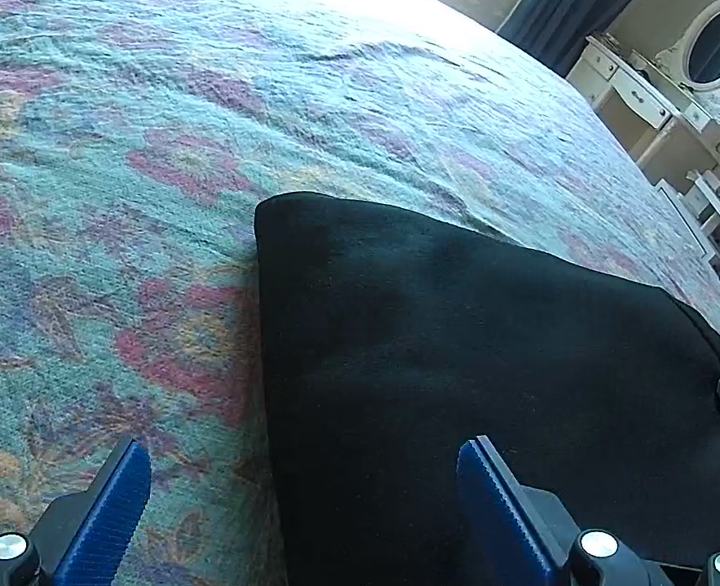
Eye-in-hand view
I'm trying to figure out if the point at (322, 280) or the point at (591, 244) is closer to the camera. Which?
The point at (322, 280) is closer to the camera.

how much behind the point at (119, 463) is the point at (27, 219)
Around 90 mm, I think.

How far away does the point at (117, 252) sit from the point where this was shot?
Roughly 201 mm from the viewpoint.

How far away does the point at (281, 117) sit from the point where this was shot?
Depth: 354 mm.

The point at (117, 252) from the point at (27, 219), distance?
Best guess: 47 mm.

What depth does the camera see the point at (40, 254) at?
178 mm or so.

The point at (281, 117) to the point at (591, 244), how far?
Just about 360 mm.

